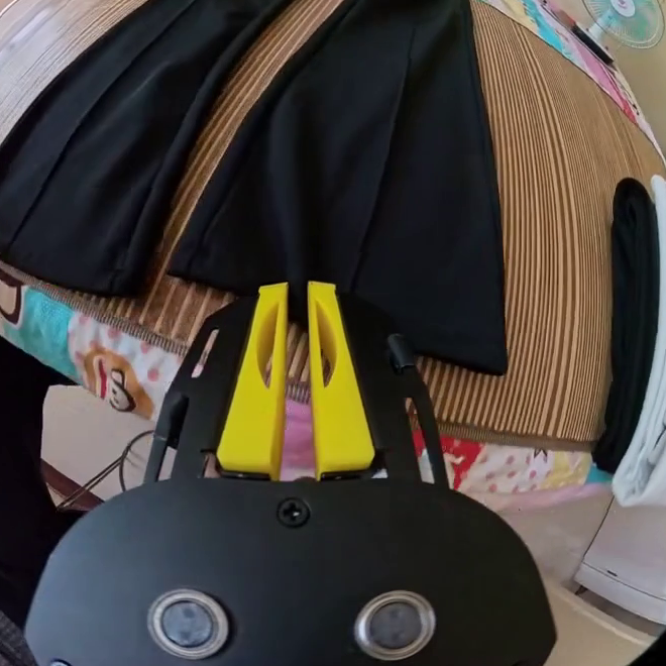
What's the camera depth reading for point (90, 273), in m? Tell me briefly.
Around 0.149 m.
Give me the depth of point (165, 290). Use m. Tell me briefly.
0.166 m, roughly.
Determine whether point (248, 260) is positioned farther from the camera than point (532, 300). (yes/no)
no
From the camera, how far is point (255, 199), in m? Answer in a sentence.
I'd estimate 0.169 m.
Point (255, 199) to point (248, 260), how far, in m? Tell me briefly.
Straight line: 0.044 m.
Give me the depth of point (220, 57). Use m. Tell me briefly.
Estimated at 0.171 m.
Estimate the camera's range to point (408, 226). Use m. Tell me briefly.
About 0.189 m.
